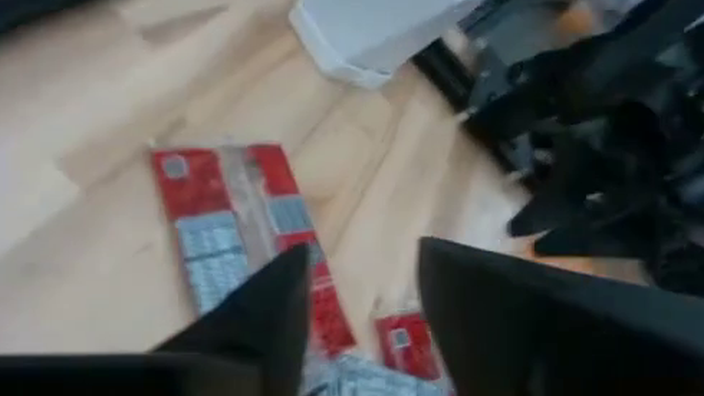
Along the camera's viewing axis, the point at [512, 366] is 2.6 in out.
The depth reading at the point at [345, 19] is 16.7 in.
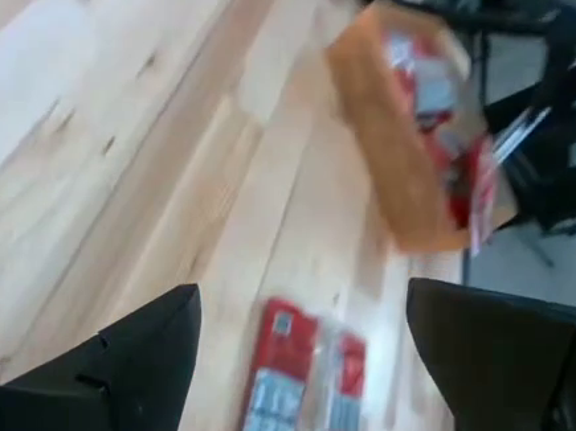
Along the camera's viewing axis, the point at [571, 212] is 32.3 in out.
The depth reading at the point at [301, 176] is 15.2 in.
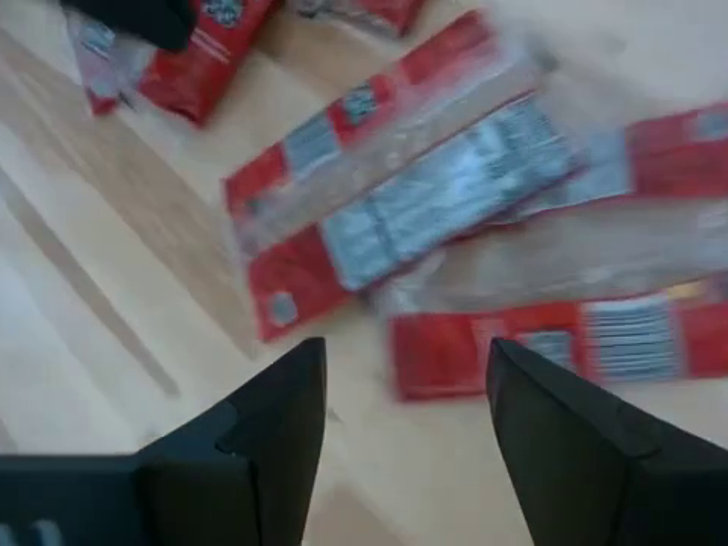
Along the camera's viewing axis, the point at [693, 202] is 7.1 in out.
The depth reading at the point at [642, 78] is 7.7 in.
